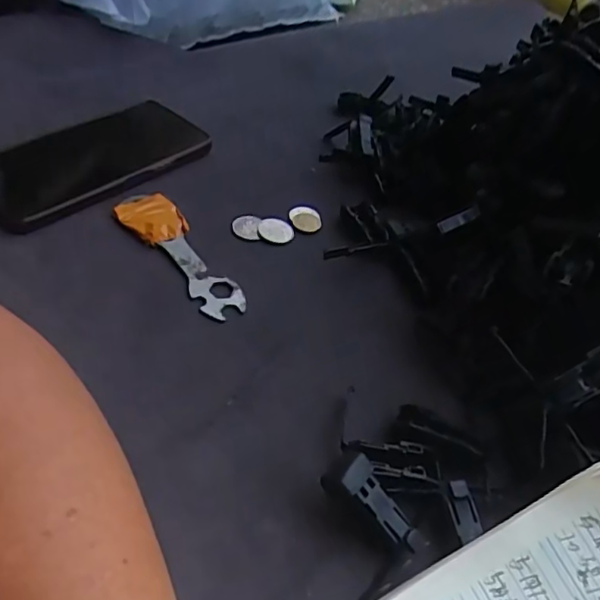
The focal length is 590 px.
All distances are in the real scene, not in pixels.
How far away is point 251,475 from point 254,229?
180 mm

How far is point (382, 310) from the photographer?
0.35 m

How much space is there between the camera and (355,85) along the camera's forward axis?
559 mm

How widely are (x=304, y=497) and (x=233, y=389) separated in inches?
2.68

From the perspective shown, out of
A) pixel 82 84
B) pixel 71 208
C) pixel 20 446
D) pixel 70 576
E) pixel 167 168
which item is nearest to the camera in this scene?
pixel 70 576

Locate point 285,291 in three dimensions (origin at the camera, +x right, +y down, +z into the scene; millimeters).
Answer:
(-9, -5, 364)

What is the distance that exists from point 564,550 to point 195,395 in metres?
0.18

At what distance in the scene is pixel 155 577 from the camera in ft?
0.64

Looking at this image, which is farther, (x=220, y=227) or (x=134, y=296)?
(x=220, y=227)

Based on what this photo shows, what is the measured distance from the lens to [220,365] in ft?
1.05

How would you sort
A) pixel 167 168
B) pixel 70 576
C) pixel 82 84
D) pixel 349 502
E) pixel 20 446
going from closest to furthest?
pixel 70 576 < pixel 20 446 < pixel 349 502 < pixel 167 168 < pixel 82 84

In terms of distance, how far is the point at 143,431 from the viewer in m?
0.29

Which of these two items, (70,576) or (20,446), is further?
(20,446)

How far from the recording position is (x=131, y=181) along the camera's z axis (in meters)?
0.41

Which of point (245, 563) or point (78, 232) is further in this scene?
point (78, 232)

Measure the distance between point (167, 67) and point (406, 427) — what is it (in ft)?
1.53

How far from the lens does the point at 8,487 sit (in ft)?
0.62

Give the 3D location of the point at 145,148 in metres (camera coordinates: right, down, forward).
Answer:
(-0.129, -0.126, 0.492)

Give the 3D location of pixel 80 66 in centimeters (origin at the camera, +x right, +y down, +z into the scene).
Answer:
(-20.2, -21.5, 54.3)

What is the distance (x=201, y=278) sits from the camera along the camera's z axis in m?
0.36

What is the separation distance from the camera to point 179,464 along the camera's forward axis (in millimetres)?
280

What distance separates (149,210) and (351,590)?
0.26m

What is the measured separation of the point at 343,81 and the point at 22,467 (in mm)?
463
